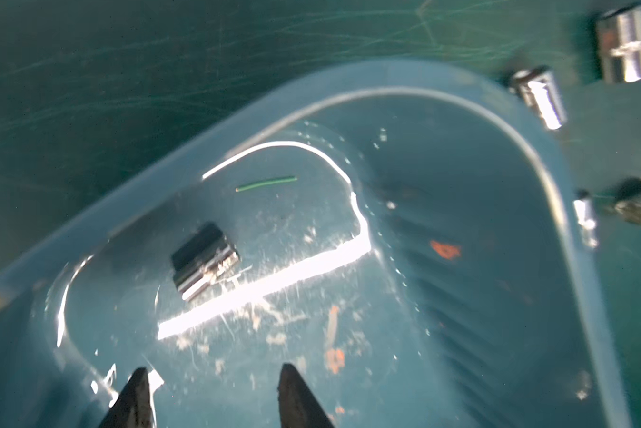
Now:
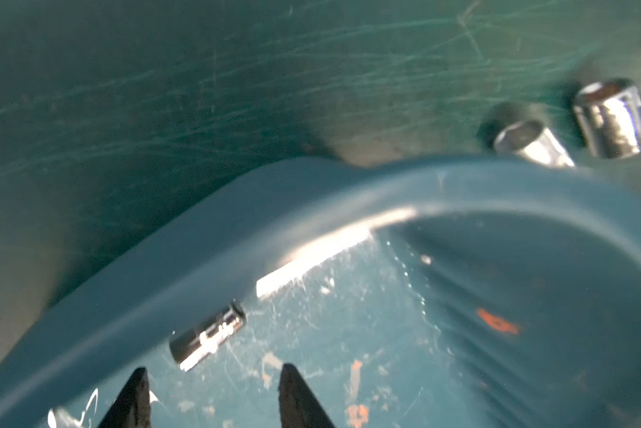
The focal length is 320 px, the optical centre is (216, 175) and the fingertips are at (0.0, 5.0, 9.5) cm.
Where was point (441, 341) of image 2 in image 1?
[407, 290]
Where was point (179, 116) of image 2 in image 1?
[189, 77]
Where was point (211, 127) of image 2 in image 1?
[216, 88]
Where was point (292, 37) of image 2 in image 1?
[284, 17]
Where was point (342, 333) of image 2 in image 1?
[322, 279]
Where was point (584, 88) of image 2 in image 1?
[516, 74]
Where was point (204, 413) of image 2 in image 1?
[200, 352]
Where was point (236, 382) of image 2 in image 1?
[228, 323]
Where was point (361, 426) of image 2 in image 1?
[338, 370]
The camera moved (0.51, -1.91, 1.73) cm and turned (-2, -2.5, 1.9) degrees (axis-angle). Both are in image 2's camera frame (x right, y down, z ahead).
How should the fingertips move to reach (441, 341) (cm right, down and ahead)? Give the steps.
Same point in image 1: (407, 290)
Lens distortion: small
With the camera's turn undone = (407, 290) rotated by (2, 2.5, -1.9) degrees = (428, 274)
Shift in y = 274 − 341 = -67 px
Pixels from centre = 274 − 175 = 99 px
Depth = (focal length × move down − pixels from centre × move ahead) ÷ shift = (320 × (-1.91) − 99 × 1.73) ÷ (-67) = (-611.2 − 171.27) ÷ (-67) = -782.47 ÷ (-67) = 11.7 cm
Right of the camera ≈ 8.3 cm
Down from the camera ≈ 5.7 cm
Offset = (right, down, depth) − fingertips = (8.3, 5.7, 11.7) − (0.0, 5.0, 9.5) = (8.3, 0.7, 2.2) cm
Between the fingers? no
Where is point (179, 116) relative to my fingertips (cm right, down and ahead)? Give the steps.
Same point in image 1: (189, 77)
Lens distortion: small, but non-square pixels can throw off triangulation
Depth ≈ 9.3 cm
Right of the camera = (x − centre x) × depth ÷ focal length = (179 − 216) × 9.3 ÷ 320 = -1.1 cm
Down from the camera = (y − centre y) × depth ÷ focal length = (116 − 175) × 9.3 ÷ 320 = -1.7 cm
Offset = (right, down, depth) − fingertips = (-1.1, -1.7, 9.3) − (0.0, 5.0, 9.5) = (-1.1, -6.7, -0.2) cm
Between the fingers? no
